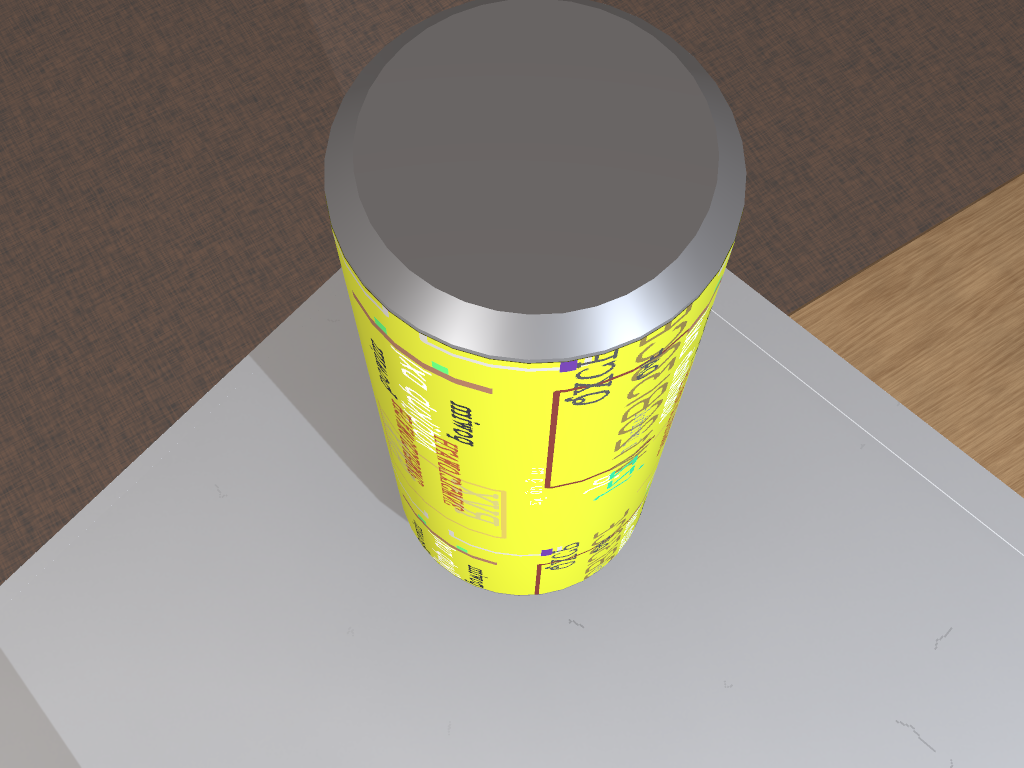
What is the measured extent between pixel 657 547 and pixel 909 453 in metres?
0.060

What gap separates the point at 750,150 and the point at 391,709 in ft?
4.747

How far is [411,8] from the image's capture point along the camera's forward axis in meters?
1.709

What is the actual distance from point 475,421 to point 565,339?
1.11 inches

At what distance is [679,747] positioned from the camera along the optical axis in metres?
0.264

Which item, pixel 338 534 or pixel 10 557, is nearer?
pixel 338 534

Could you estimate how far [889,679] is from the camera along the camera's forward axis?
0.270 m

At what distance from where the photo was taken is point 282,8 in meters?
1.708

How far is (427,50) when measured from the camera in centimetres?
16.6

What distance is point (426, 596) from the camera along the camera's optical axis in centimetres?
27.6

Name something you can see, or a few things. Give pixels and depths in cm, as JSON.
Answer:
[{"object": "can", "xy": [531, 271], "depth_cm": 15.5}]

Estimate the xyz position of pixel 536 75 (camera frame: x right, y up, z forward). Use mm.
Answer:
(3, 39, 165)

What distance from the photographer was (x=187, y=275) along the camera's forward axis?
1564mm

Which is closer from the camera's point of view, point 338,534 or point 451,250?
point 451,250

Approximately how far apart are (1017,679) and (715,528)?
0.068 m

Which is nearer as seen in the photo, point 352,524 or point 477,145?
point 477,145

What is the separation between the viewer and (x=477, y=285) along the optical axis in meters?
0.154

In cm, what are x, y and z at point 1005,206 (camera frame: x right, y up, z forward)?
(32.0, 11.5, 84.8)
